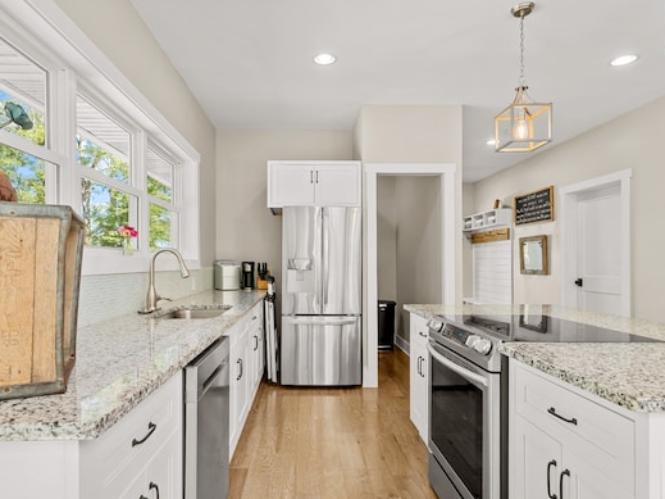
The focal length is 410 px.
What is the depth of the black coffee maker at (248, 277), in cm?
433.2
